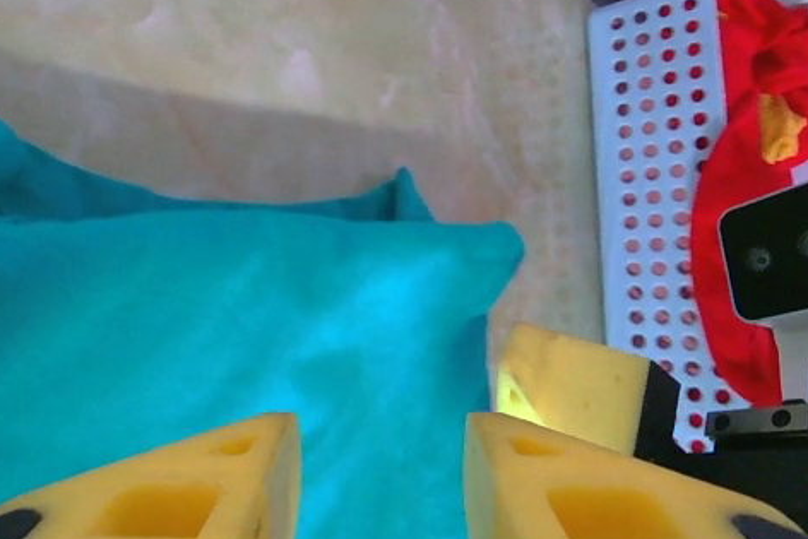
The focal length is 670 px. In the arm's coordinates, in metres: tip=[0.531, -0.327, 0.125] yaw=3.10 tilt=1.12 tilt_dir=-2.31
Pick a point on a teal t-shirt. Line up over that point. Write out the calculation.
Teal t-shirt: pixel (168, 313)
Going straight down, the gripper lands at: (143, 389)
Gap right in the picture: about 0.002 m
Gap up in the picture: about 0.015 m
Picture right, in the arm's axes = (cos(yaw), sin(yaw)) = (cos(3.10), sin(3.10)) = (-0.999, 0.042)
Picture up, in the arm's axes = (-sin(yaw), cos(yaw)) = (-0.042, -0.999)
Move = gap right * picture right + gap up * picture up = 0.002 * (-0.999, 0.042) + 0.015 * (-0.042, -0.999) = (-0.003, -0.015) m
New position = tip + move = (0.531, -0.327) + (-0.003, -0.015) = (0.528, -0.342) m
Distance to move = sqrt((-0.003)^2 + (-0.015)^2) = 0.015 m
Lined up to begin with (within 0.02 m)? 0.015 < 0.02, so yes
